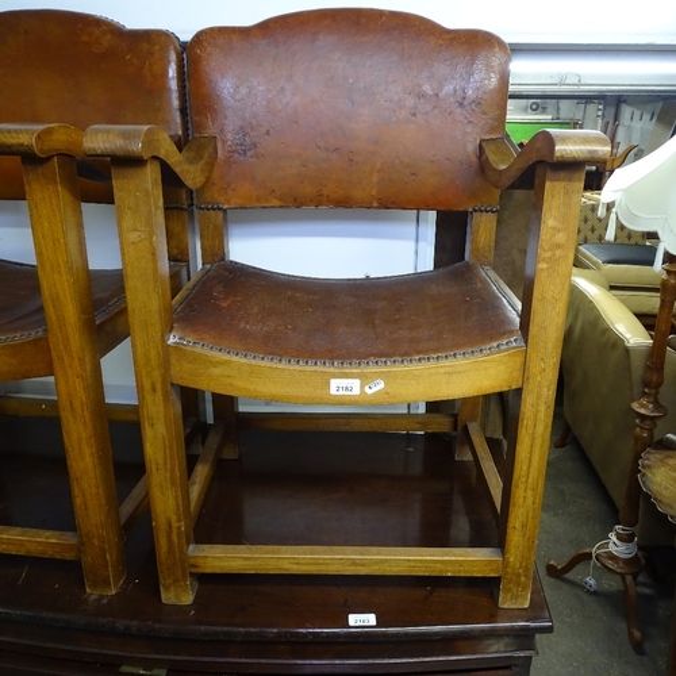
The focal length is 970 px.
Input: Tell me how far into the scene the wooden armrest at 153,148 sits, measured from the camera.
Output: That's 1.21 metres.
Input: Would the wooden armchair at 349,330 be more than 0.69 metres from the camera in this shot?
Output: Yes.
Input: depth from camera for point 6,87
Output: Around 1.59 metres.
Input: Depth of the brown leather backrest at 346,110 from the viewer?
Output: 1.57 metres, roughly.
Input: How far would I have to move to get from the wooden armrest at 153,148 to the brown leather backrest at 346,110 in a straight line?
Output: Looks like 0.46 metres.
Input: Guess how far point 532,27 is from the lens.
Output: 1.70 metres.
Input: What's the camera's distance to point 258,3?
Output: It's roughly 1.70 metres from the lens.
